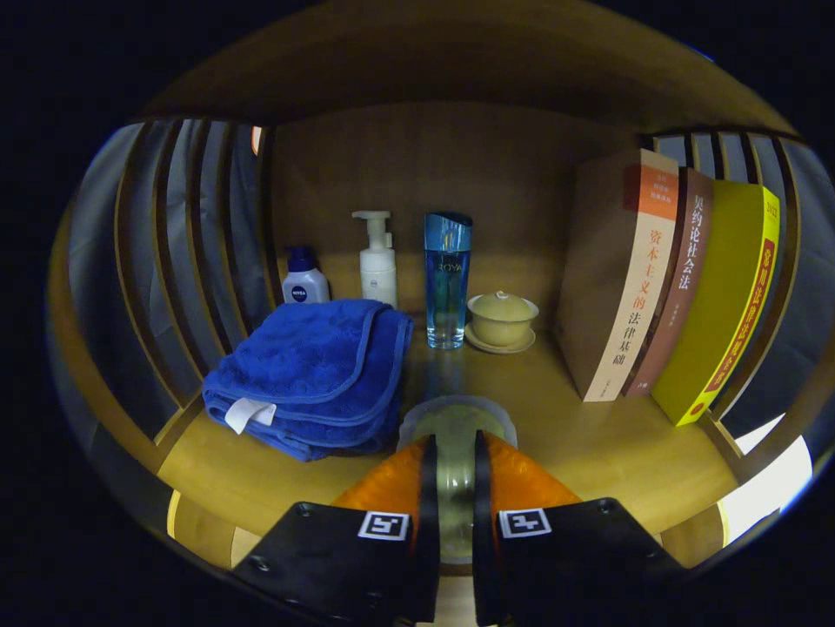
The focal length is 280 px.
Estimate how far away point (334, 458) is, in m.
0.190
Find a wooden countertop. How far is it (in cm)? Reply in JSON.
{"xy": [611, 453], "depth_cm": 19.5}
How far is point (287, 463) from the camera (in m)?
0.175
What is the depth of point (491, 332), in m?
0.325
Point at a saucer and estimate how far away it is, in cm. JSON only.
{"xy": [502, 350], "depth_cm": 33.5}
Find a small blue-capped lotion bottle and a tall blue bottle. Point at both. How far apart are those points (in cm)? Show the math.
Small blue-capped lotion bottle: pixel (305, 278), depth ≈ 33.8 cm
Tall blue bottle: pixel (447, 278), depth ≈ 31.5 cm
Offset across the image ≈ 18.9 cm
Depth offset = 33.8 - 31.5 = 2.3 cm
Total distance = √(offset across the image² + depth offset²) = √(18.9² + 2.3²) = 19.0 cm
